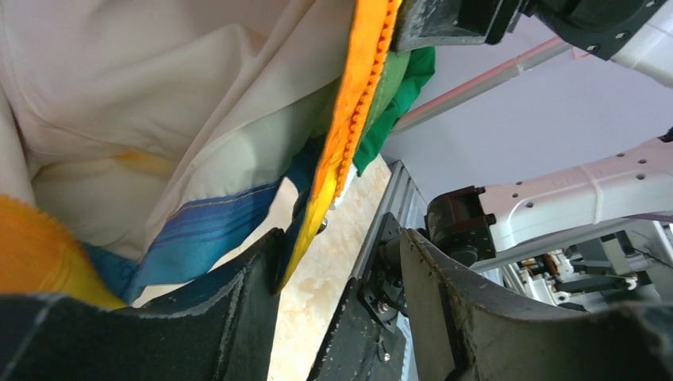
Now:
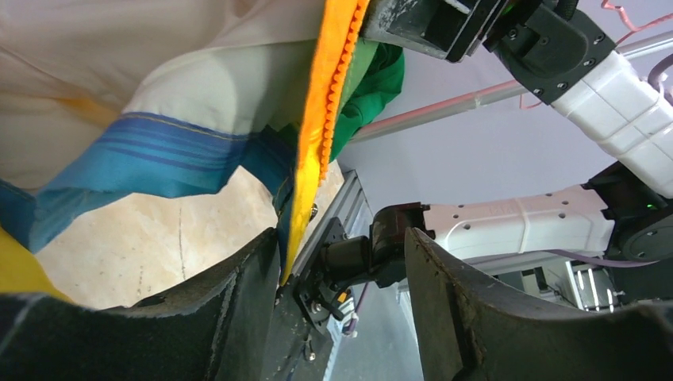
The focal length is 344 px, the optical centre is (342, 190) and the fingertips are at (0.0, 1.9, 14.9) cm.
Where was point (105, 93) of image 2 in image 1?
[150, 145]
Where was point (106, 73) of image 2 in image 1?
[146, 128]
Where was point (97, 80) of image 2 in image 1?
[140, 136]
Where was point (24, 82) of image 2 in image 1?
[80, 151]
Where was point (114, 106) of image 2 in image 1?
[160, 155]
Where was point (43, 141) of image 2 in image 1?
[106, 199]
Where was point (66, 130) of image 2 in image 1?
[124, 186]
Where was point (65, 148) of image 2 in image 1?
[125, 201]
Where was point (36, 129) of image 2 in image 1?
[99, 190]
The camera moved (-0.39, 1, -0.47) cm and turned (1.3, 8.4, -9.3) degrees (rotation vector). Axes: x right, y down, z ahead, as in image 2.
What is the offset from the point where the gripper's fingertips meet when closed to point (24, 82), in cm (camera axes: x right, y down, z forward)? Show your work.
Same point in image 1: (80, 151)
Lens distortion: small
Without the rotation = (80, 151) rotated by (-1.3, -8.4, 9.3) degrees = (2, 102)
Disparity in x = 2 − 24 = -22 px
Pixels from centre = 2 − 342 = -340 px
Depth = (focal length × move right − pixels from centre × move ahead) ÷ disparity = (344 × (-0.39) − (-340) × (-0.47)) ÷ (-22) = (-134.16 − 159.8) ÷ (-22) = -293.96 ÷ (-22) = 13.4 cm
Right of the camera ≈ -12.6 cm
Down from the camera ≈ -4.3 cm
Offset = (right, down, depth) − fingertips = (-12.6, -4.3, 13.4) − (0.0, 1.9, 14.9) = (-12.6, -6.2, -1.5) cm
Would closing now pinch that exact spot? no
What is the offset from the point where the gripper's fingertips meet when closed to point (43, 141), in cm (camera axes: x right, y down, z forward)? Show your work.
Same point in image 1: (106, 199)
Lens distortion: small
Without the rotation = (106, 199) rotated by (-1.3, -8.4, 9.3) degrees = (24, 161)
Disparity in y = 161 − 141 = 20 px
Pixels from centre = 161 − 190 = -29 px
Depth = (focal length × move down − pixels from centre × move ahead) ÷ disparity = (344 × 1 − (-29) × (-0.47)) ÷ 20 = (344 − 13.63) ÷ 20 = 330.37 ÷ 20 = 16.5 cm
Right of the camera ≈ -14.6 cm
Down from the camera ≈ -2.4 cm
Offset = (right, down, depth) − fingertips = (-14.6, -2.4, 16.5) − (0.0, 1.9, 14.9) = (-14.6, -4.3, 1.6) cm
Would closing now pinch that exact spot? no
